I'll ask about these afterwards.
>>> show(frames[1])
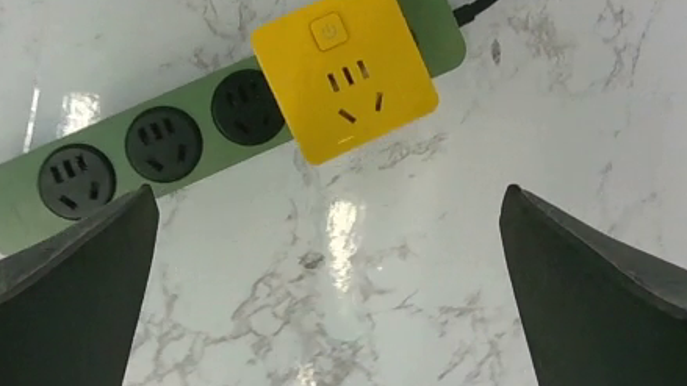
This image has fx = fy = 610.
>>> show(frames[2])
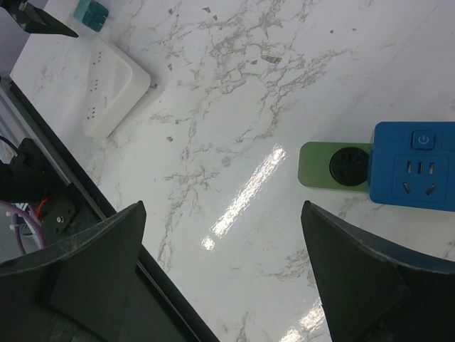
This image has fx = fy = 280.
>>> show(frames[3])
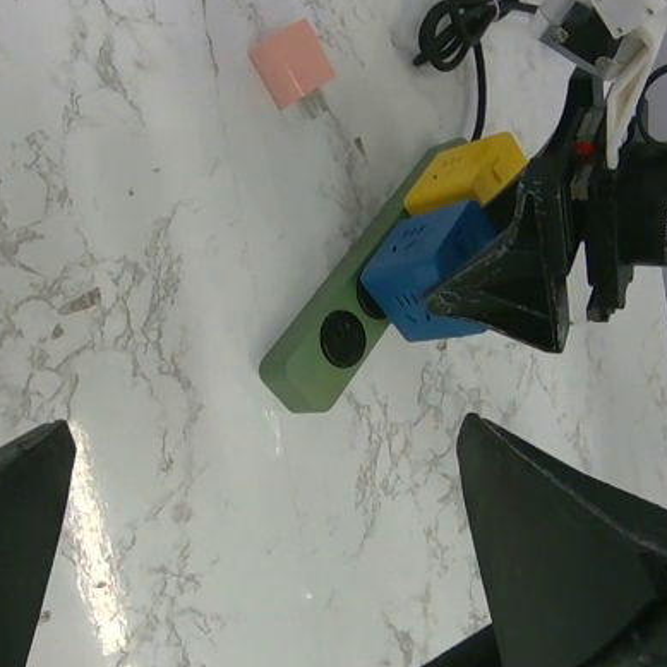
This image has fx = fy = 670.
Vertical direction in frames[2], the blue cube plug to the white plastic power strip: up.
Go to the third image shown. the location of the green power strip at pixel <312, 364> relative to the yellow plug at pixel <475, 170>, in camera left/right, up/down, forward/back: 10.3 cm left, 12.2 cm down and 0.6 cm back
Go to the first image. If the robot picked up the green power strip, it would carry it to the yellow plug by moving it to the right in the frame.
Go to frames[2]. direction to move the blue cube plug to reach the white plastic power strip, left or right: left
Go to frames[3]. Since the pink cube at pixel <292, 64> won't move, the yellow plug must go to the left in the image to meet it.
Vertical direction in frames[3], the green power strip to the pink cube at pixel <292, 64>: up.
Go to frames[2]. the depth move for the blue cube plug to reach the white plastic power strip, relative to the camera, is farther
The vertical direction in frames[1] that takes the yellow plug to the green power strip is down.
